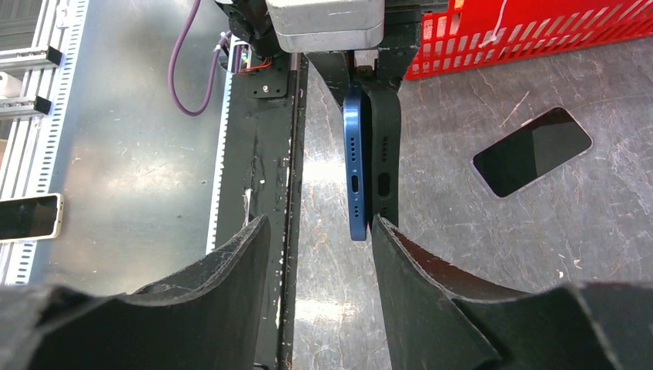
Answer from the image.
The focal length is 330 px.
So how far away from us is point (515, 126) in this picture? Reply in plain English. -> Point (515, 126) sits 47.0 centimetres from the camera.
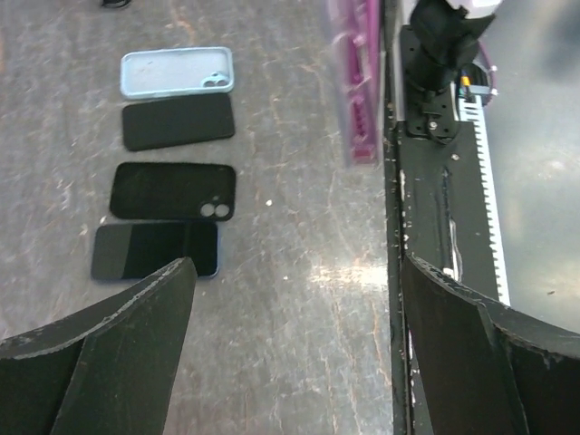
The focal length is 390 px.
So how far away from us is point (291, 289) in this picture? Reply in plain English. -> Point (291, 289) sits 46.5 centimetres from the camera.
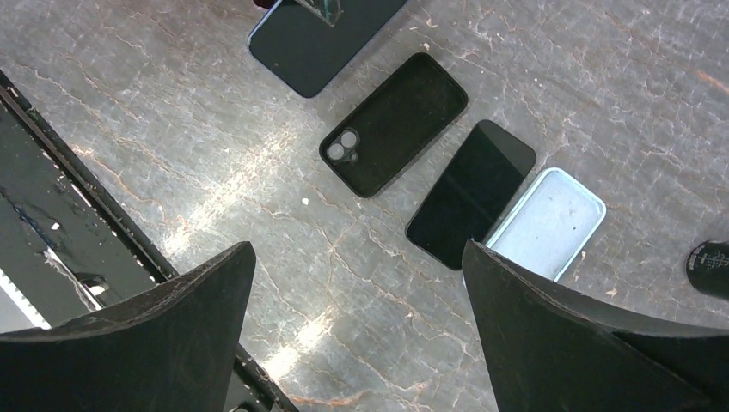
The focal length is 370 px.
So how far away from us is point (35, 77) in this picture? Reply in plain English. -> Point (35, 77) sits 39.5 centimetres from the camera.
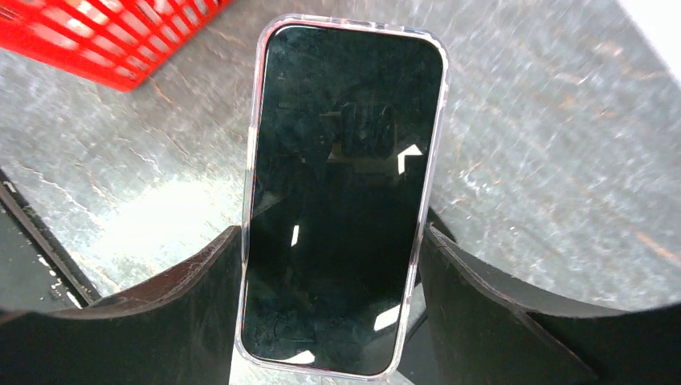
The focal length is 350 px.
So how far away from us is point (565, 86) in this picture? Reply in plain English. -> Point (565, 86) sits 42.2 centimetres from the camera.
